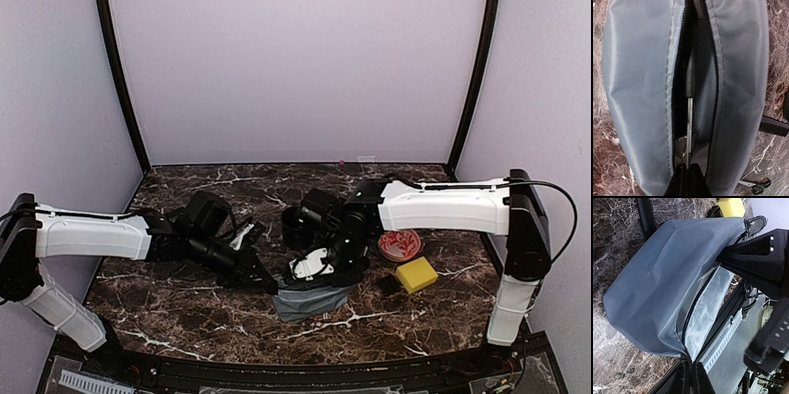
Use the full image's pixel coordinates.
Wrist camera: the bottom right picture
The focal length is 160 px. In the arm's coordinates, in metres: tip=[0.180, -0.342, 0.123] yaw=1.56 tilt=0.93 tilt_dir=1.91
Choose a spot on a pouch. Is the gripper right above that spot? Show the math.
Pouch: pixel (659, 282)
Going straight down, the gripper lands at: (615, 326)
Offset right in the picture ~ 0.006 m
Offset up in the picture ~ 0.055 m
Picture right, in the arm's axes = (cos(yaw), sin(yaw)) = (cos(1.56), sin(1.56)) = (0.011, 1.000)
Picture up, in the arm's axes = (-sin(yaw), cos(yaw)) = (-1.000, 0.011)
Move = offset right * picture right + offset up * picture up = 0.006 * (0.011, 1.000) + 0.055 * (-1.000, 0.011) = (-0.055, 0.007) m
Target = tip + move = (0.180, -0.342) + (-0.055, 0.007) = (0.125, -0.335) m
Length of the move = sqrt((-0.055)**2 + 0.007**2) = 0.055 m
Lined up (within 0.02 m)? 0.055 >= 0.02, so no
